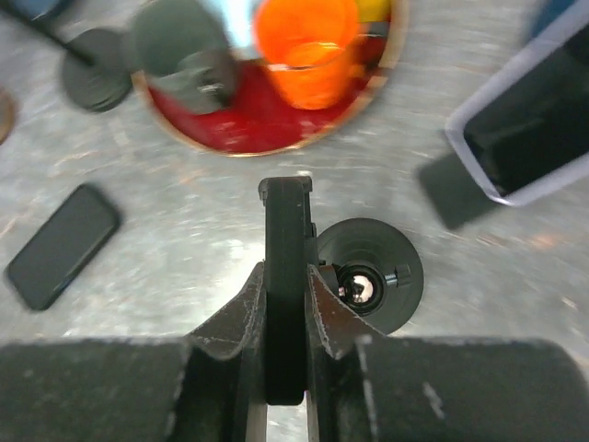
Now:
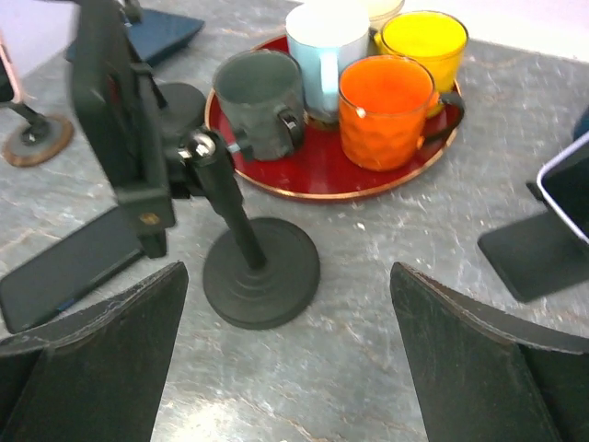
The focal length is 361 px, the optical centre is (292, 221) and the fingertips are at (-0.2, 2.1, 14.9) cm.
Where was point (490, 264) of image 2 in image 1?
[423, 198]
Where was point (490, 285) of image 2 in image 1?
[423, 219]
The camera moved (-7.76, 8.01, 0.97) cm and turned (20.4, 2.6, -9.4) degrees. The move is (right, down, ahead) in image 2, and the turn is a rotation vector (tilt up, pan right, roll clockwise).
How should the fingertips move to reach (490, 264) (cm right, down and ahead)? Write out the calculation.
In image 1: (423, 198)
Lens distortion: small
Without the rotation = (423, 198) rotated by (-20.4, -2.6, 9.4) degrees = (402, 350)
Parallax in x = 402 − 490 = -88 px
Pixels from centre = 402 − 292 = 110 px
Depth = (focal length × move right − pixels from centre × move ahead) ÷ parallax = (361 × (-7.76) − 110 × 0.97) ÷ (-88) = (-2801.36 − 106.7) ÷ (-88) = -2908.06 ÷ (-88) = 33.0 cm
Right of the camera ≈ 18.2 cm
Down from the camera ≈ 4.0 cm
Offset = (right, down, depth) − fingertips = (18.2, 4.0, 33.0) − (-0.2, 2.1, 14.9) = (18.4, 1.9, 18.1) cm
Between the fingers? no
